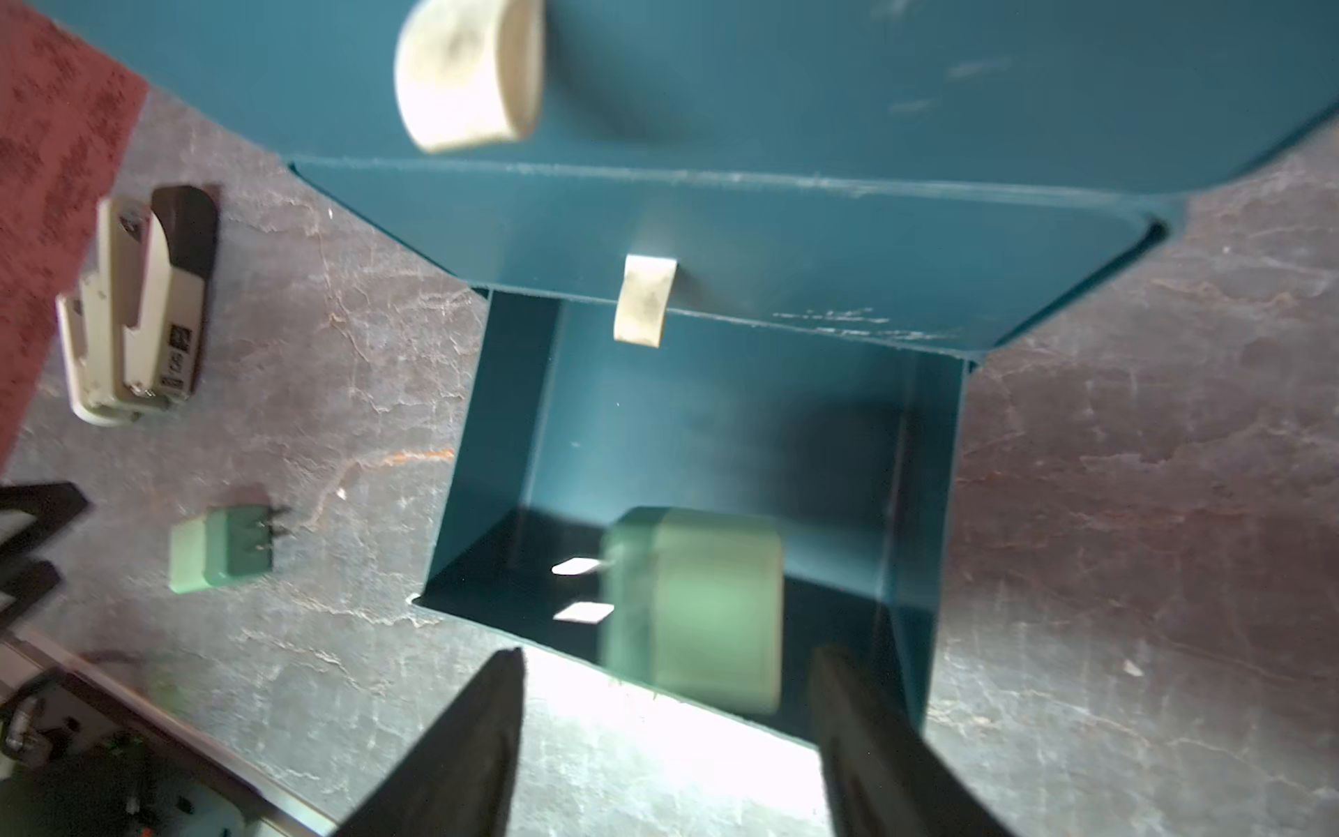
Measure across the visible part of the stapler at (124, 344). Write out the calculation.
Actual span: about 15.0 cm
Edge pixels: (111, 425), (147, 204)
Span in pixels = sqrt((147 - 111)^2 + (425 - 204)^2) = 224 px
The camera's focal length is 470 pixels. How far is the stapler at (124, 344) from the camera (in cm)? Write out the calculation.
Depth = focal length * actual span / span in pixels = 470 * 15.0 / 224 = 31.5 cm
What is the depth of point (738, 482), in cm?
22.3
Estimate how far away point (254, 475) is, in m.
0.305
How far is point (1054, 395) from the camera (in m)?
0.197
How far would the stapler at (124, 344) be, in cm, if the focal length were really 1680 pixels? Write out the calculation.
Depth = focal length * actual span / span in pixels = 1680 * 15.0 / 224 = 112.5 cm
